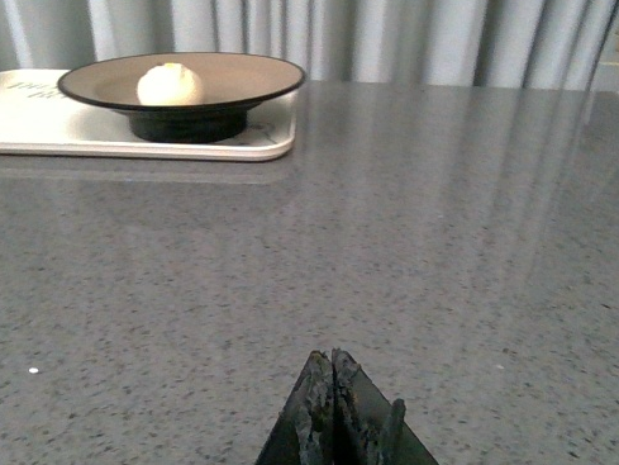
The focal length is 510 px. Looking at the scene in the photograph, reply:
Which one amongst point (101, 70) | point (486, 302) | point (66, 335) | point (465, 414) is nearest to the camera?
point (465, 414)

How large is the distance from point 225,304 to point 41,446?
0.340 feet

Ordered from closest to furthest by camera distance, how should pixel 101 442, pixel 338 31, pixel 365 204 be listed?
pixel 101 442 < pixel 365 204 < pixel 338 31

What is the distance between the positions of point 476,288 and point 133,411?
18.4 cm

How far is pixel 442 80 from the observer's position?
27.63 inches

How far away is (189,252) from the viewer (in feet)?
0.957

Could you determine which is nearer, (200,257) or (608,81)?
(200,257)

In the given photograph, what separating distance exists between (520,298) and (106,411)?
0.209 metres

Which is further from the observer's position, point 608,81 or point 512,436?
point 608,81

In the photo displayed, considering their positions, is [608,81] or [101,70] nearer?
[101,70]

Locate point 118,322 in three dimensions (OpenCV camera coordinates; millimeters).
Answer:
(-91, 43, 232)

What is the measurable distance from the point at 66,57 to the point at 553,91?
674 millimetres

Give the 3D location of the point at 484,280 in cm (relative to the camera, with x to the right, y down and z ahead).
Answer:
(9.5, 2.7, 28.2)

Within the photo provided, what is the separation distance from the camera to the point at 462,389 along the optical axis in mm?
209

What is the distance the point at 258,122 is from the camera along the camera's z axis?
51.1 centimetres

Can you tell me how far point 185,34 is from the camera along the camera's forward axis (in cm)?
66.3

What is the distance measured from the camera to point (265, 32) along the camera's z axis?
0.660 meters

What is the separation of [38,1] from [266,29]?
0.311m

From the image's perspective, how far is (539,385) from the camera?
21.3 centimetres

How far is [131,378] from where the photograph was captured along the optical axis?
0.663 ft

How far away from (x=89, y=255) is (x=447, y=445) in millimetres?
214

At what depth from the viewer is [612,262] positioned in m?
0.306

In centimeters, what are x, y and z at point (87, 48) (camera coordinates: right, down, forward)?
(-31.8, -26.3, 70.8)
